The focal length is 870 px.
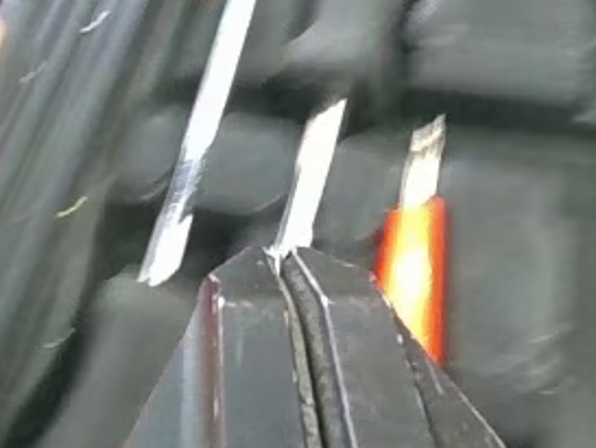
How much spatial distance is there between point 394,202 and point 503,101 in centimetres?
3.8

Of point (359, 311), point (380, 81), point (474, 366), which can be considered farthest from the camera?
point (380, 81)

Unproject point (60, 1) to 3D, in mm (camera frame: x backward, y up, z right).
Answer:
(-182, 48, -51)

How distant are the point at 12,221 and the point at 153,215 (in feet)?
0.086

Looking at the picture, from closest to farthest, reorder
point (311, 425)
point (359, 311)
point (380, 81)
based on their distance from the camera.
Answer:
point (311, 425) < point (359, 311) < point (380, 81)

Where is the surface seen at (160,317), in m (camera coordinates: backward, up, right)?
(-0.143, -0.016, -0.023)

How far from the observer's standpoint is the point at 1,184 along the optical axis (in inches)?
6.08

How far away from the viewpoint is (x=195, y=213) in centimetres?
15.8

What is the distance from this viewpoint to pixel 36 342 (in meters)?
0.142

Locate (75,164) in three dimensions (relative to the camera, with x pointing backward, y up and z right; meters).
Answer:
(-0.157, 0.011, -0.041)

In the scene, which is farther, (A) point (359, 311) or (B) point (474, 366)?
(B) point (474, 366)

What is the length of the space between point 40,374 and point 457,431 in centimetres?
9.0

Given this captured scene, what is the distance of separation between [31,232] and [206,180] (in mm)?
34

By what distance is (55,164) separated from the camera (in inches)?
6.21

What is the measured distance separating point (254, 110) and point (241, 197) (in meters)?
0.029

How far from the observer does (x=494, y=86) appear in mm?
177

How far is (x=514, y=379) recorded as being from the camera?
0.451 ft

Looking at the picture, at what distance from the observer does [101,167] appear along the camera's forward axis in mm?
162

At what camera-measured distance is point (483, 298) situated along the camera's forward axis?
0.144 meters

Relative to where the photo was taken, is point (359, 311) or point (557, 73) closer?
point (359, 311)

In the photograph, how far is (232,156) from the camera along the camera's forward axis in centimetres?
16.3

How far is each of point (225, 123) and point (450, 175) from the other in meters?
0.044
